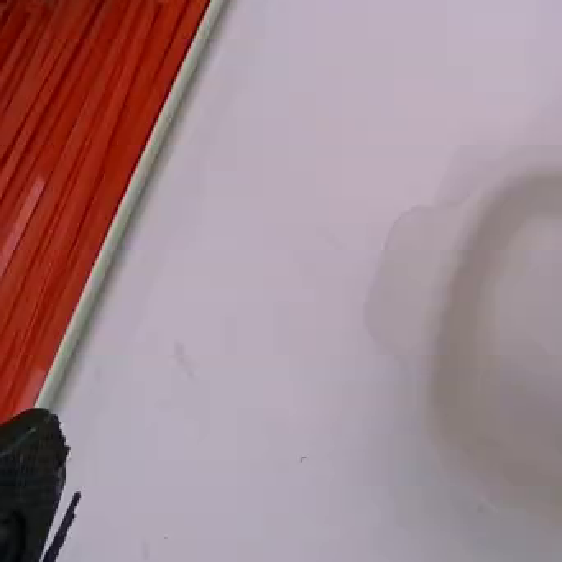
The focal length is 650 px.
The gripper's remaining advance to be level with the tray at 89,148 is 240mm.
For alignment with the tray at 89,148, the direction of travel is left.
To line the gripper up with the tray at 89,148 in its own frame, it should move 147mm left and 46mm down.
